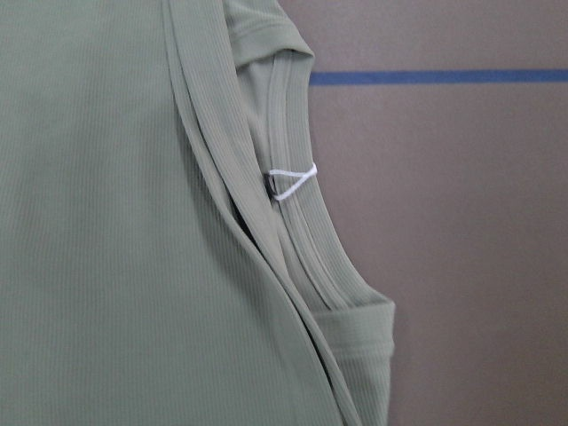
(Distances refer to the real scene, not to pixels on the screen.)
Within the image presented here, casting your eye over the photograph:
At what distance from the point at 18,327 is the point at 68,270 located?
0.119 ft

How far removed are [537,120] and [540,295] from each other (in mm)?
115

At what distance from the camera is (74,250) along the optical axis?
0.22 m

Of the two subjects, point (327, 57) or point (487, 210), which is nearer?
point (487, 210)

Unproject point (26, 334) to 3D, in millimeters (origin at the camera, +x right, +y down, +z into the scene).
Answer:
(-132, 62, 208)

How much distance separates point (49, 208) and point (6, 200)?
0.96 inches

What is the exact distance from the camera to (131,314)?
214 millimetres

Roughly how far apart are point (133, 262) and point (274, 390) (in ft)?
0.33

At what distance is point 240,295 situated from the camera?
0.721 feet

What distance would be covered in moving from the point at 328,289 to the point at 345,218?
44 millimetres

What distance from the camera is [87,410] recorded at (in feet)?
0.66

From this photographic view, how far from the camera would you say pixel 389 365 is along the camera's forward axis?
0.708 feet

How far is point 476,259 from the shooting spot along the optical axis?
0.24m

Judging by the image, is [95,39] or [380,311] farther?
[95,39]

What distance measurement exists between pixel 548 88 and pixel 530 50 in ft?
0.10

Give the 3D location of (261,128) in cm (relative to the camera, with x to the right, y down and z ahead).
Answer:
(-1.4, -5.1, 24.9)

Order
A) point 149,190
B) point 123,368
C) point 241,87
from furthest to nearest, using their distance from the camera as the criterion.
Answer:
point 241,87 → point 149,190 → point 123,368

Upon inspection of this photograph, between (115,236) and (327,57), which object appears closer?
(115,236)

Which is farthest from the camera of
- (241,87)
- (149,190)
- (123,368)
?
(241,87)

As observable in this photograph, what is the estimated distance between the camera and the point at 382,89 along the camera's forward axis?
0.27 metres

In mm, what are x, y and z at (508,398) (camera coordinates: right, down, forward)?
(119, 100, 217)

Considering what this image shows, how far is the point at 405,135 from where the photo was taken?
0.850 ft

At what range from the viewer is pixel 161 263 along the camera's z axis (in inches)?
8.78
